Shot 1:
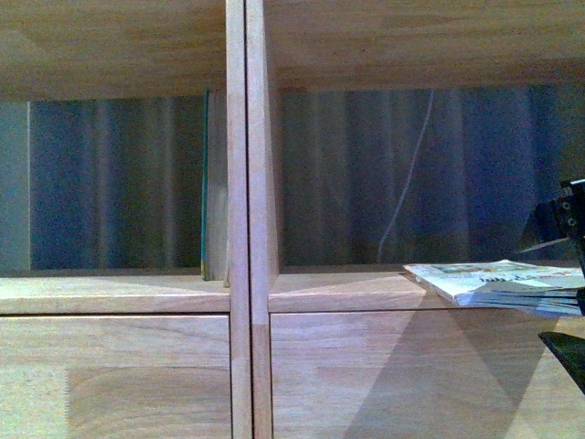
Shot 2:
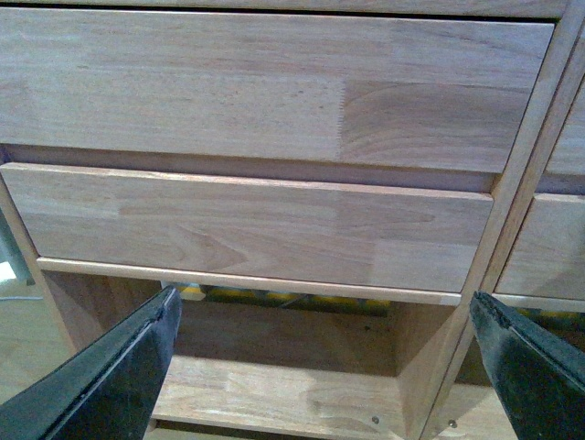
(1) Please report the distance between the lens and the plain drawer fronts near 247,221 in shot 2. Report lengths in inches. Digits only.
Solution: 16.5
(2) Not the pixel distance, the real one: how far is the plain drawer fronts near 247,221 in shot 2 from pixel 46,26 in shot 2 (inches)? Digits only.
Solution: 10.3
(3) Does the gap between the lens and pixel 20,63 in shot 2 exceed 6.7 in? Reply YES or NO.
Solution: YES
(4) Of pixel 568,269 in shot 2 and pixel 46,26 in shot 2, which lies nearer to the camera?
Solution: pixel 46,26 in shot 2
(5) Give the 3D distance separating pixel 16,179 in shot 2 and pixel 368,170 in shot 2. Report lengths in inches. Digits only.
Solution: 15.8
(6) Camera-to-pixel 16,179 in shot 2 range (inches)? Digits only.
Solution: 16.6
